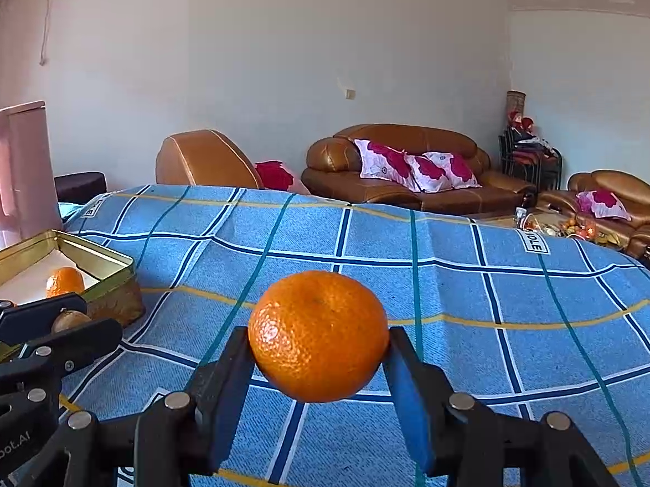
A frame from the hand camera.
Measure the width of the mandarin near (316, 329) from the image. (in inches) Format: JSON
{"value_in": 1.7}
